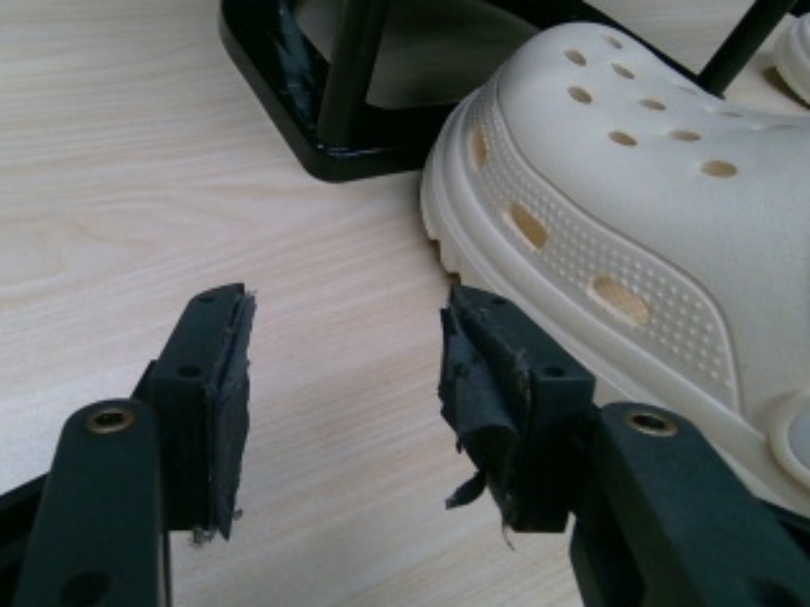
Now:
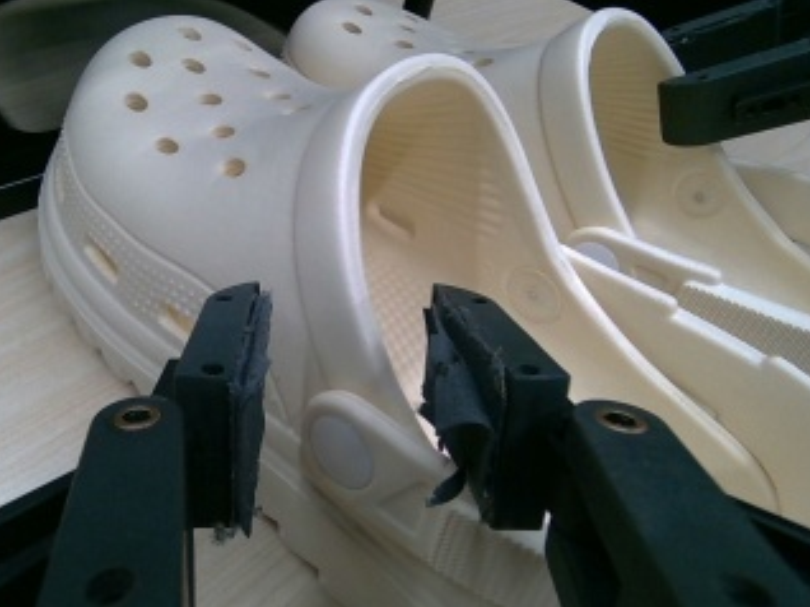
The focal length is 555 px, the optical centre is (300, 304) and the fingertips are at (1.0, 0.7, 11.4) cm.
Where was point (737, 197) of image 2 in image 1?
out of view
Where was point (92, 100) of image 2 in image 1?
[536, 87]
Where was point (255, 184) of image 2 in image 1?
[757, 188]
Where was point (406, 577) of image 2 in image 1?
out of view
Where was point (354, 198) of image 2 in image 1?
out of view
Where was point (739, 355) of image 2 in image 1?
out of view
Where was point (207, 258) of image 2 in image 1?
[683, 244]
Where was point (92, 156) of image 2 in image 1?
[542, 135]
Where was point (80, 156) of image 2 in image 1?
[525, 133]
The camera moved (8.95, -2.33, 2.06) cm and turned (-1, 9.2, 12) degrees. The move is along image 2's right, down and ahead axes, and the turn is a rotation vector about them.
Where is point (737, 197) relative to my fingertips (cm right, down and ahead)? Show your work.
Match in image 1: out of view, so can't triangulate
Depth: about 19.2 cm
Right of the camera: about 15.3 cm
Down from the camera: about -3.7 cm
From the fingertips = (right, down, depth) - fingertips = (15.3, -3.7, 19.2) - (1.0, 0.7, 11.4) = (14.3, -4.4, 7.8) cm
If I closed now, would that point be between the fingertips? no
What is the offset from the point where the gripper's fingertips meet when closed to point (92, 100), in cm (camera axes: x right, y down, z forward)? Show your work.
Match in image 1: (536, 87)
Lens distortion: small
Without the rotation = (536, 87) rotated by (1, -9.2, -12) degrees = (390, 52)
Disparity in x = 390 - 92 = 298 px
Pixels from centre = 390 - 300 = 90 px
Depth = (focal length * move right - pixels from centre * move ahead) / disparity = (555 * 8.95 - 90 * 2.06) / 298 = (4967.25 - 185.4) / 298 = 4781.85 / 298 = 16.0 cm
Right of the camera = (x - centre x) * depth / focal length = (92 - 300) * 16.0 / 555 = -6.0 cm
Down from the camera = (y - centre y) * depth / focal length = (100 - 304) * 16.0 / 555 = -5.9 cm
From the fingertips = (right, down, depth) - fingertips = (-6.0, -5.9, 16.0) - (1.0, 0.7, 11.4) = (-7.0, -6.6, 4.6) cm
If I closed now, would that point be between the fingertips? no
